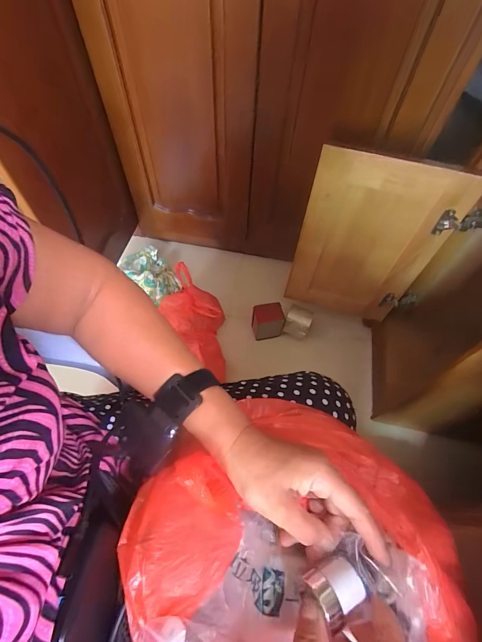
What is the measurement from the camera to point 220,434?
0.28 m

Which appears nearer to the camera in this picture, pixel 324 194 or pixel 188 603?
pixel 188 603

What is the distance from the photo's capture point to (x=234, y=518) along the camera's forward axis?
0.867 feet

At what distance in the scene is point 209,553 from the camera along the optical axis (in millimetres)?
243

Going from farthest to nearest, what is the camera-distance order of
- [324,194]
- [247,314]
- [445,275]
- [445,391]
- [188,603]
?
[247,314]
[445,275]
[324,194]
[445,391]
[188,603]

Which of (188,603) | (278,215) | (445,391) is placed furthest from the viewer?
(278,215)

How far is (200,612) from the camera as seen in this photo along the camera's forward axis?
0.24 metres

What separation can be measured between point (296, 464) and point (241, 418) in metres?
0.06

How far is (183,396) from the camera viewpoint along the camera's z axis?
284 millimetres

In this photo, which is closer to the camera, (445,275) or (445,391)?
(445,391)

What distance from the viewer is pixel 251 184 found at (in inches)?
50.22

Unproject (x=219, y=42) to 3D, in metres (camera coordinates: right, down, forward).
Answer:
(-0.052, -0.687, 0.801)

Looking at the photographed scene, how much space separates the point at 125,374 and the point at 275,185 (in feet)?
3.80

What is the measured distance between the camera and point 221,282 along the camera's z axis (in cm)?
145.4

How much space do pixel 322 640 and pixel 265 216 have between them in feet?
4.25

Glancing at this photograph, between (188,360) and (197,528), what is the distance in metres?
0.14

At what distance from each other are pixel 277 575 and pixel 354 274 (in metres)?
0.79

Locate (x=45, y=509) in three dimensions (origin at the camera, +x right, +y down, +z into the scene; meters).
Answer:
(-0.122, 0.118, 0.199)

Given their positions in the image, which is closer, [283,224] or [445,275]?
[445,275]

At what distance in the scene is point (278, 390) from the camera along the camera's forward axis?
39.8 cm

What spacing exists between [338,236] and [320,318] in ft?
1.24

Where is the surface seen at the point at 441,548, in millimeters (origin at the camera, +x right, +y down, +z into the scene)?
(217, 245, 329)

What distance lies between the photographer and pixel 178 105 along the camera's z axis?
1.50 metres
